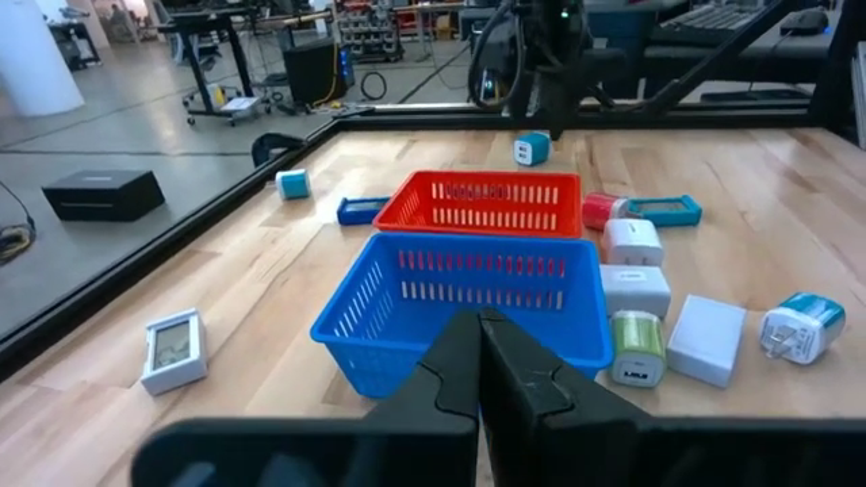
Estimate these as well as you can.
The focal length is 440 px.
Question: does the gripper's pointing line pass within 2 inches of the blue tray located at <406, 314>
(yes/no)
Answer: No

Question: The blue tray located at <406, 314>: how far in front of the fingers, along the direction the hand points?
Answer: 0.188 metres

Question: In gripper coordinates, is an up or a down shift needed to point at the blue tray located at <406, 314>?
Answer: Down

